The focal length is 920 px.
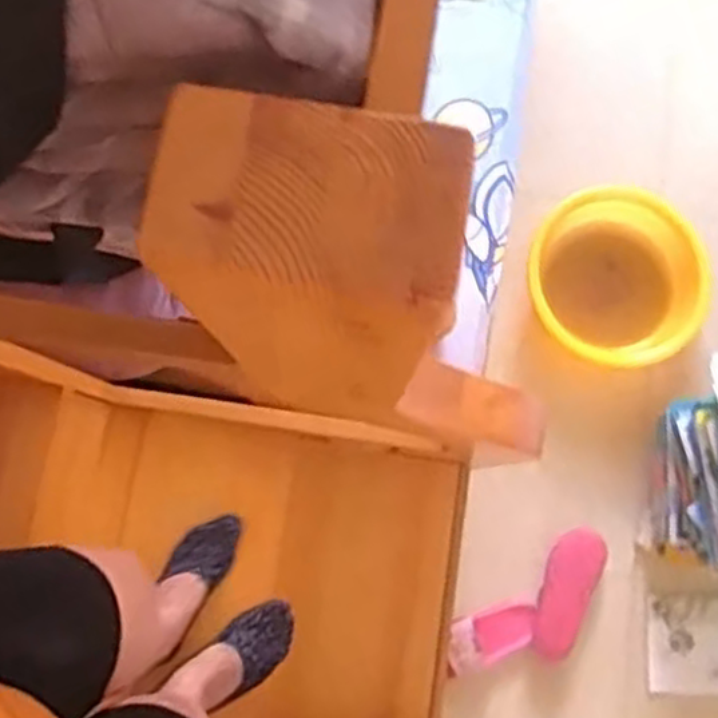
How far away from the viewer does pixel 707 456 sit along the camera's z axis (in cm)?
162.4

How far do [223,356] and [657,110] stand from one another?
2.12 metres

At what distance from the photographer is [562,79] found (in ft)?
8.33

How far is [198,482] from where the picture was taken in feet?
4.48

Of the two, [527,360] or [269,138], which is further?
[527,360]

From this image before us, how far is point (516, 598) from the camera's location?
1.83 metres

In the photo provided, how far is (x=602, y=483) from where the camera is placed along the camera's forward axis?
6.445 ft

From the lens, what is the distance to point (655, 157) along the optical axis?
7.802ft

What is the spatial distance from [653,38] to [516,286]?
3.377 ft

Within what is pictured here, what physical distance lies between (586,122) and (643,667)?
4.578 ft

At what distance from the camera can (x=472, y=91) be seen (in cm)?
161.4

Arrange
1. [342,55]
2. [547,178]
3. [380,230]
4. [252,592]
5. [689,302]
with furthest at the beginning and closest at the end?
[547,178] > [689,302] > [252,592] > [342,55] > [380,230]

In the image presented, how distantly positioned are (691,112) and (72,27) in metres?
2.31

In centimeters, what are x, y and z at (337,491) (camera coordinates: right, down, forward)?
(-3.4, 20.9, 153.2)

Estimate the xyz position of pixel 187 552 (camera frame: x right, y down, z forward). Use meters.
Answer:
(-0.233, 0.259, 1.306)

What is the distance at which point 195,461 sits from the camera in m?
1.37

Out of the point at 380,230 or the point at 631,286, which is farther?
the point at 631,286

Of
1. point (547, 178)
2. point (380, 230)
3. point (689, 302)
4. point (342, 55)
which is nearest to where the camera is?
point (380, 230)

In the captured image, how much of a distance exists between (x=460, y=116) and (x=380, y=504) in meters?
0.68

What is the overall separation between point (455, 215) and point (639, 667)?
1.77 metres

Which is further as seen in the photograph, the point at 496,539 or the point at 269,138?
the point at 496,539

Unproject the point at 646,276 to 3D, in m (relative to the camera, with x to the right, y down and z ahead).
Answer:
(0.592, -0.173, 1.873)

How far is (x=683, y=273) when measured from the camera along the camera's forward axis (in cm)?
184.4
